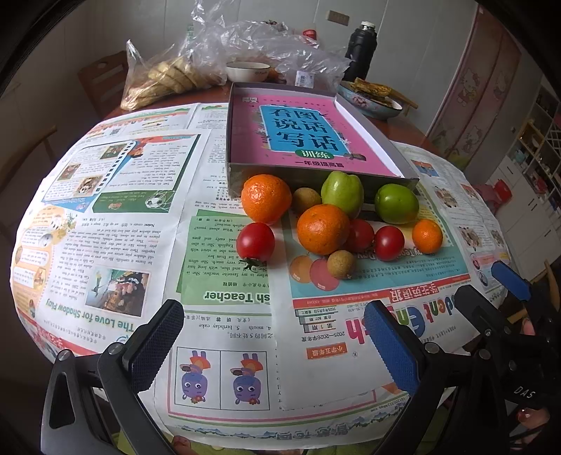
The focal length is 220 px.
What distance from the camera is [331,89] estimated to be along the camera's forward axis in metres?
0.400

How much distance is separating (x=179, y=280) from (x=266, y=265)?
6.9cm

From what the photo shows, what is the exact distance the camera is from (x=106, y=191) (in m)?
0.190

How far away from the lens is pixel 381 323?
0.087 meters

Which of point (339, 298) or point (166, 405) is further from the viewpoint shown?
point (339, 298)

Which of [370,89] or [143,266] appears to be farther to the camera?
[370,89]

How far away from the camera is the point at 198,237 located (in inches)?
6.89

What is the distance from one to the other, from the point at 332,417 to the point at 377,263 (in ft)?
0.449

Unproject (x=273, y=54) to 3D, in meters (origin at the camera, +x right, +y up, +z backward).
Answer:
(-0.005, 0.381, -0.325)

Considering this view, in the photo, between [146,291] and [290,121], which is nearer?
[146,291]

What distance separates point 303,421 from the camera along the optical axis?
10.2 cm

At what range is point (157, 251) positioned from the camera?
0.529 feet

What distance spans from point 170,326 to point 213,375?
53mm

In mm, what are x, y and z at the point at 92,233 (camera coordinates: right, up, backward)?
(-184, 6, -158)

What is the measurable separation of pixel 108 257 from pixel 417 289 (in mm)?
286

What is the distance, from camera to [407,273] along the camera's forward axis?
0.182 meters

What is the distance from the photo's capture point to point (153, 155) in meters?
0.236

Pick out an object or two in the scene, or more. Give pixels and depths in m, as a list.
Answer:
- white bowl (247, 70): 0.378 m
- shallow grey box (316, 177): 0.194 m
